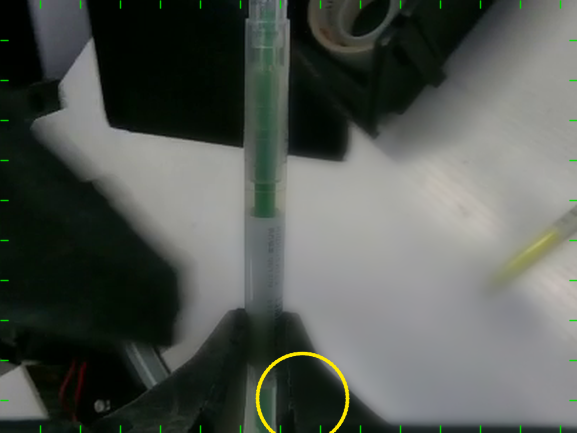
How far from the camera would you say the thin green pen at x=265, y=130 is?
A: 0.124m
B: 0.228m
A: 0.124m

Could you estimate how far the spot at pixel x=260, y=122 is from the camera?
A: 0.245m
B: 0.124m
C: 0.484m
B: 0.124m

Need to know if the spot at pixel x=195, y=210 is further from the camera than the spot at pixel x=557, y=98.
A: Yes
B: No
A: Yes

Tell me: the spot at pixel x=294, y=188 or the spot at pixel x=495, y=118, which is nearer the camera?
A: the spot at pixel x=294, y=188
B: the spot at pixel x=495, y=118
B: the spot at pixel x=495, y=118

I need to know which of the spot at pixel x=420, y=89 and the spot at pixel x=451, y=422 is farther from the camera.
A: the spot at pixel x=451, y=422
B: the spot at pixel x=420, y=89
B: the spot at pixel x=420, y=89

